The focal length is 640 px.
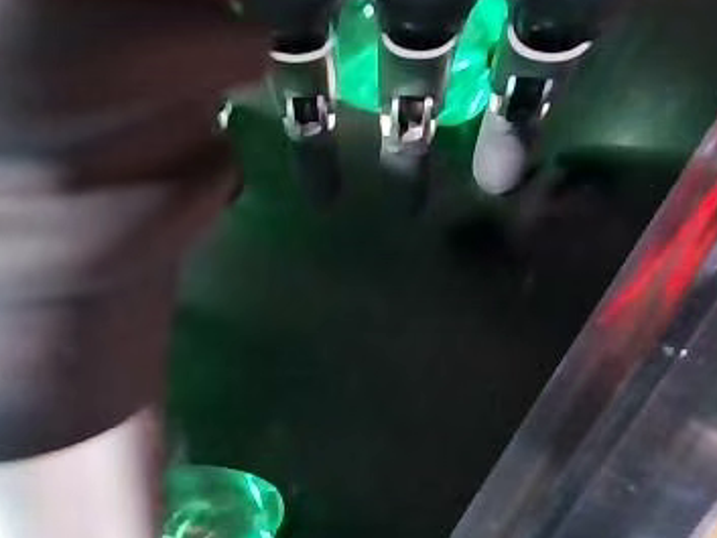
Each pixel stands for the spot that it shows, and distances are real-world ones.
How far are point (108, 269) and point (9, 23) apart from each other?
17 mm

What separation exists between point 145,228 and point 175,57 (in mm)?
12

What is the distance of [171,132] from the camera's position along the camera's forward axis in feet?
0.157

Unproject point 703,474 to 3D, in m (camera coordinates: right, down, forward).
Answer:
(0.044, 0.027, 0.084)

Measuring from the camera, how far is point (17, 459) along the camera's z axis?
53 millimetres

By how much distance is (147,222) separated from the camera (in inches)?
1.87

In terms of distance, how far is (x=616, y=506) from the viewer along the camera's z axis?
0.089 m

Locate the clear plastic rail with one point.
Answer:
(646,437)

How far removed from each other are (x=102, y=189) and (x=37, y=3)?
1.2 centimetres

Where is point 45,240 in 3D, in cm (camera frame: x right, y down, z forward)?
(-2.2, -0.2, 4.4)

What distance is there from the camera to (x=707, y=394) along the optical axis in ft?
0.285

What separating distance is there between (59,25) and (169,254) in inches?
0.72

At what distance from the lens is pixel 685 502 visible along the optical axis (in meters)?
0.084

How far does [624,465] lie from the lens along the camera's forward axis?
0.090 m

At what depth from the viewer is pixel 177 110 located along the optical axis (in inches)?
1.85
